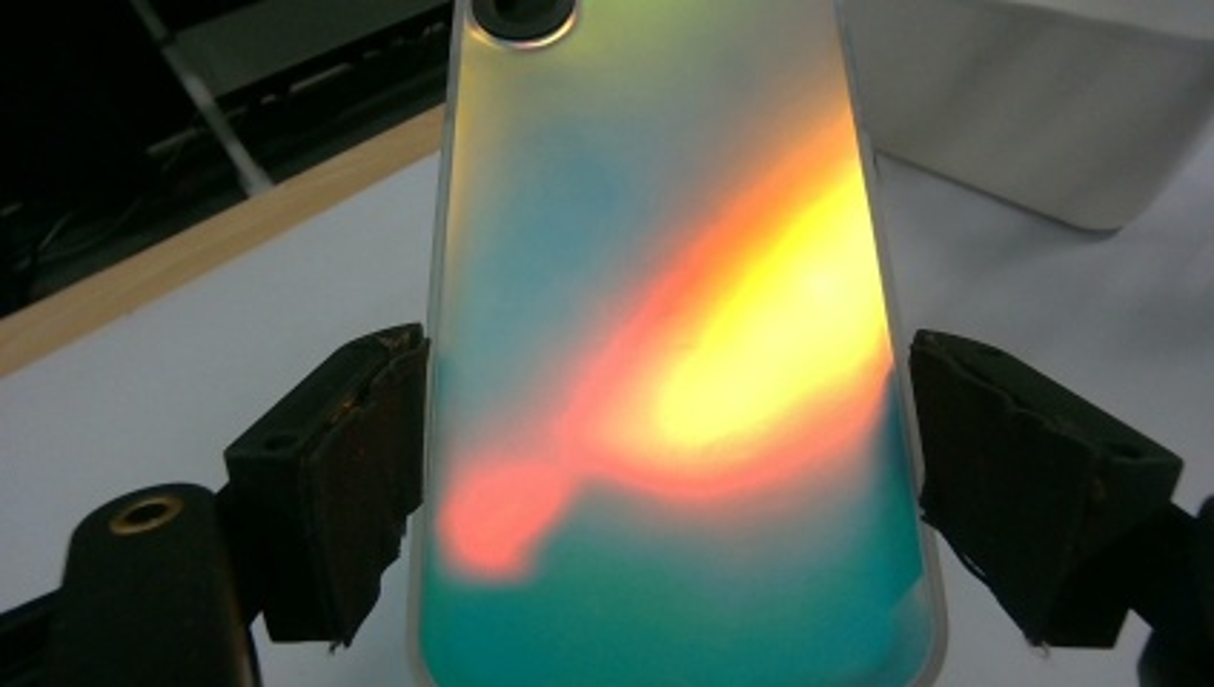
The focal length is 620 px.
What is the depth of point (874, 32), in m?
0.306
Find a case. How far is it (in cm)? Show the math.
Pixel: (674, 359)
Edge pixels: (433, 343), (891, 343)
Size in the image = 891 − 433 = 458 px
Physical size ≈ 6.4 cm
Distance = focal length × physical size ÷ size in the image = 620 × 6.4 ÷ 458 = 8.7 cm
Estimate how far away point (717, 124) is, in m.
0.095
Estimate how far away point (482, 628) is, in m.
0.078
